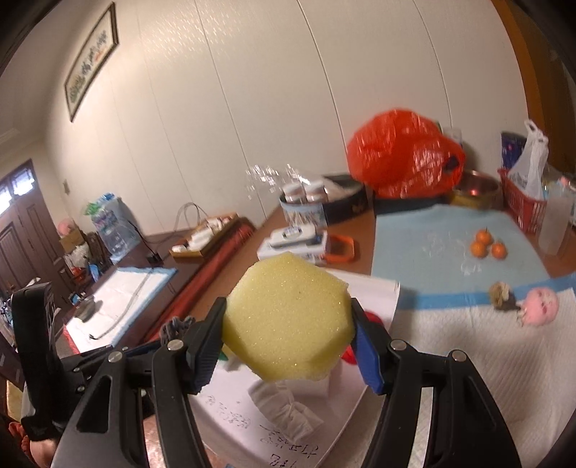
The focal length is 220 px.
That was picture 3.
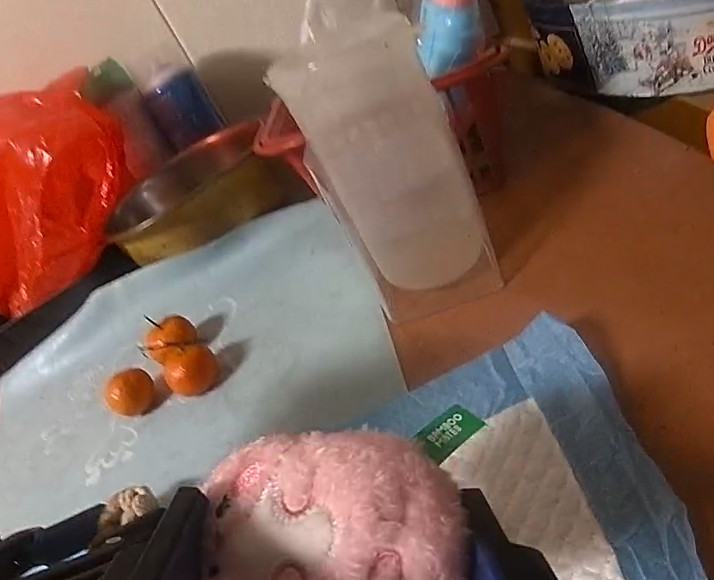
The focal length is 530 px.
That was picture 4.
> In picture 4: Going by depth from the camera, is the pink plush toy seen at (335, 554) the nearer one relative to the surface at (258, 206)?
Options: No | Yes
Yes
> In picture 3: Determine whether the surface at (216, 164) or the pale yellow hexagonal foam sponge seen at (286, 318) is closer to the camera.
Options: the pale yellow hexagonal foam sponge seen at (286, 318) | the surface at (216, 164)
the pale yellow hexagonal foam sponge seen at (286, 318)
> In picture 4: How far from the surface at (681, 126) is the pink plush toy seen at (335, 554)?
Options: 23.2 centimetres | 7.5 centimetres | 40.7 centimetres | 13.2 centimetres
40.7 centimetres
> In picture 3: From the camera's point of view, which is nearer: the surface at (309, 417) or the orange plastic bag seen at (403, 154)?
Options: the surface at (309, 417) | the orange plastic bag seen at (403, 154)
the surface at (309, 417)
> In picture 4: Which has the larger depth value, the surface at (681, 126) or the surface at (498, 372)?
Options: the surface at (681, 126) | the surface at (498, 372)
the surface at (681, 126)
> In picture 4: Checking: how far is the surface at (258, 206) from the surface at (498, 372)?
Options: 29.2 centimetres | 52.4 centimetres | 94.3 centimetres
29.2 centimetres
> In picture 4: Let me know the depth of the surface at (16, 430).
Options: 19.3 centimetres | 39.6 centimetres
39.6 centimetres
